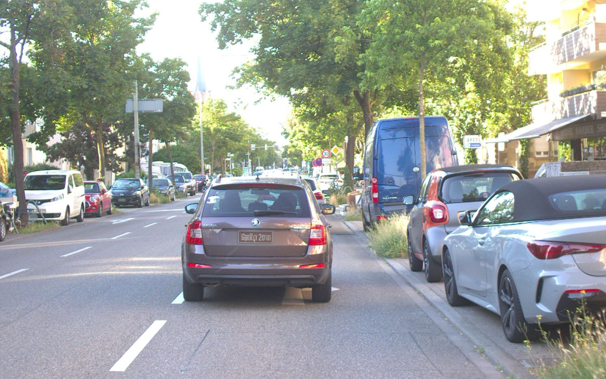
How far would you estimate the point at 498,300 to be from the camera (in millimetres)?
11145

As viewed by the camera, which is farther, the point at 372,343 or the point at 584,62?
the point at 584,62

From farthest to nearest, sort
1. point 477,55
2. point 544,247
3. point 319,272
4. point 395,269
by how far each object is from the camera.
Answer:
point 477,55 → point 395,269 → point 319,272 → point 544,247

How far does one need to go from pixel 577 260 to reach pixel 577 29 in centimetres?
4633

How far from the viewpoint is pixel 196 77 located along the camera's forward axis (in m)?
66.8

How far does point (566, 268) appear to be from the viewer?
928 centimetres

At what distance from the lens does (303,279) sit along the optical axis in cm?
1233

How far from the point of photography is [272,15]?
134ft

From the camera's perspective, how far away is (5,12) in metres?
32.6

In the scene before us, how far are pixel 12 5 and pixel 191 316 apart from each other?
22233 millimetres

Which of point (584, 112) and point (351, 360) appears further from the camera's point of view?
point (584, 112)

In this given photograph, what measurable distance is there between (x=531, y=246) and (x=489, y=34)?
38.6 feet

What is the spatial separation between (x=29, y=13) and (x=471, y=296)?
23.1m

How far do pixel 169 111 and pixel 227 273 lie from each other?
50.2 meters

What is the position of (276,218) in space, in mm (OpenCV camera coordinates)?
(-280, 303, 12415)

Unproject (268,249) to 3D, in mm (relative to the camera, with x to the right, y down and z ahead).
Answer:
(-368, 638, 12401)

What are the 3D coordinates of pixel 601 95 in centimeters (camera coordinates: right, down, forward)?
(1233, -383, 4828)

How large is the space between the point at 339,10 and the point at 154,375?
95.1 ft

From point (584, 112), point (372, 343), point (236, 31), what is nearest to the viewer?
point (372, 343)

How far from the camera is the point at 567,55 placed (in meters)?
53.7

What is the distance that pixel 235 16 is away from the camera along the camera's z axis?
124ft

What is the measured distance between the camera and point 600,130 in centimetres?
5279

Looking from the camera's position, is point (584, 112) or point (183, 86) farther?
point (183, 86)
